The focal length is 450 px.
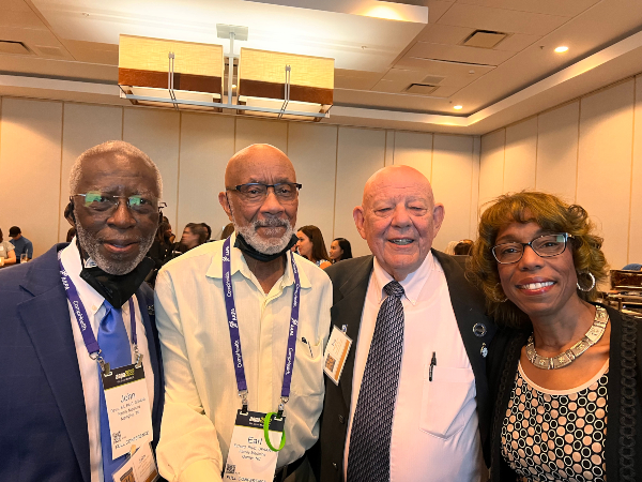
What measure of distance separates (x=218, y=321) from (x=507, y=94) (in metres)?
8.02

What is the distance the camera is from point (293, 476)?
1838mm

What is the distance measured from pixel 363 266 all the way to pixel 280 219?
54 cm

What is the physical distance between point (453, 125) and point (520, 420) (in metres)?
8.86

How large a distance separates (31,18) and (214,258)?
18.8 feet

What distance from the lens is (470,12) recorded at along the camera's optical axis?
507cm

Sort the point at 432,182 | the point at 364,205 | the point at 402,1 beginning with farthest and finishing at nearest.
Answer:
the point at 432,182 → the point at 402,1 → the point at 364,205

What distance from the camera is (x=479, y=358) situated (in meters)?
1.85

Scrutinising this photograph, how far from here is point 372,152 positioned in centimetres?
1016

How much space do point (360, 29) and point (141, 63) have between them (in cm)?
243

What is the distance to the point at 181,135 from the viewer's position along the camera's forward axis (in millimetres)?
9336

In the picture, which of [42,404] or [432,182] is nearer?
[42,404]

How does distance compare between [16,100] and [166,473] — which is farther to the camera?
[16,100]

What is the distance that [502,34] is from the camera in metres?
5.66

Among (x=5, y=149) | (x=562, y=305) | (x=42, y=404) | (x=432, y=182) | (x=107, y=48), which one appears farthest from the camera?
(x=432, y=182)

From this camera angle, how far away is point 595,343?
1.59m

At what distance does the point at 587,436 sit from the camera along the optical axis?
1459 mm

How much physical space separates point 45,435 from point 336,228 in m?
8.78

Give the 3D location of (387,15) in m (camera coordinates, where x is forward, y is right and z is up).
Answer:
(4.70, 0.70, 2.37)

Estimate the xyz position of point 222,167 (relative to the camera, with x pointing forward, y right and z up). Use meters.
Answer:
(9.55, -2.11, 1.57)

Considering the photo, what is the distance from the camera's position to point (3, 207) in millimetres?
8766

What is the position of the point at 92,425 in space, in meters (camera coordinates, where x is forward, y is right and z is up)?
(1.45, -0.74, -0.60)
